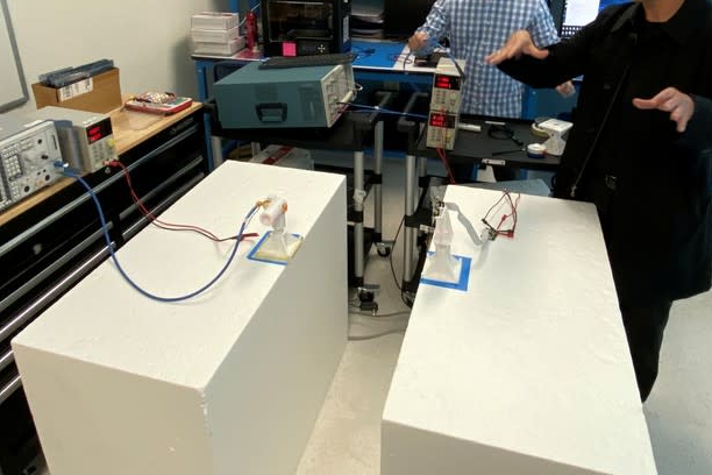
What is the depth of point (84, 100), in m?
2.166
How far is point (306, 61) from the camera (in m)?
2.320
